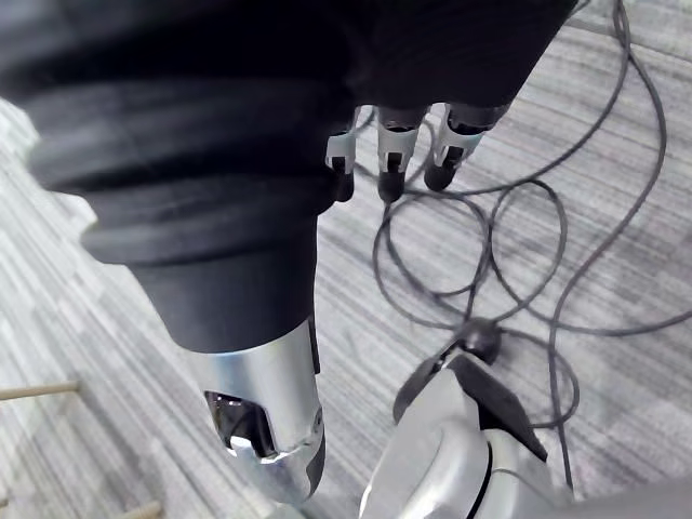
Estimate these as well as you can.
So is the spot at <136, 454> further from the camera than 0.49 m, would you say? (Y/N)
Y

Which one is less deep in the scene, the spot at <124, 440> or the spot at <683, 156>?
The spot at <683, 156>

From this vantage point, how far off is the spot at <101, 227> in metres?
0.054 m

what's the real distance the spot at <124, 440> to the spot at <136, 454>
Use metres.
0.049 m

the spot at <366, 258> further than 1 m from cam
(Y/N)
N

Which object, the spot at <320, 318> or the spot at <521, 48>, has more distance to the camera?
The spot at <320, 318>

